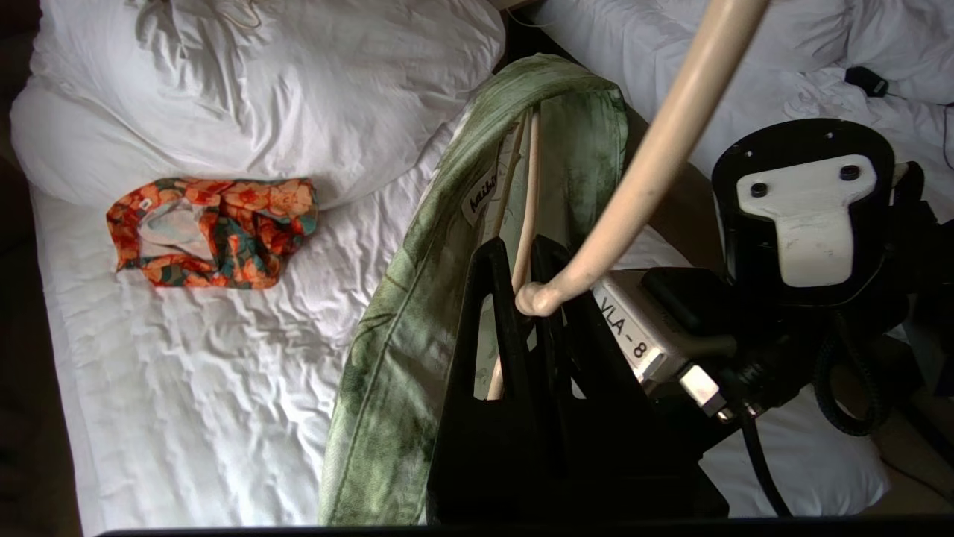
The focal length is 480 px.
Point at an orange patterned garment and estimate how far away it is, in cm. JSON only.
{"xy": [216, 230], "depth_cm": 96.6}
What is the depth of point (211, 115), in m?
0.951
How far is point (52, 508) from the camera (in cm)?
109.4
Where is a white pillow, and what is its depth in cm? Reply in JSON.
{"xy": [260, 90], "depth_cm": 96.7}
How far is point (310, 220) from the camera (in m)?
1.018
